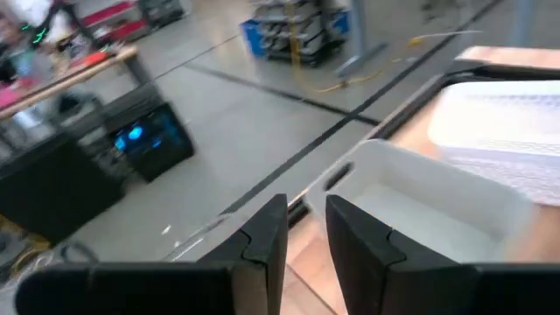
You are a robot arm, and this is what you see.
What's the distance to the surface at (32,99) from the camera position?
A) 0.3 m
B) 0.5 m
C) 1.8 m
D) 1.0 m
Answer: C
What is the distance between the camera and the surface at (221,94)?
A) 6.9 m
B) 3.2 m
C) 14.9 m
Answer: B
Report the depth value at the surface at (232,129).
A) 2.5 m
B) 3.6 m
Answer: A
How far would I have to move to get from the surface at (249,47) to the surface at (444,156) in a straight line?
A) 1.9 m
B) 19.5 m
C) 4.2 m
D) 9.0 m
Answer: C
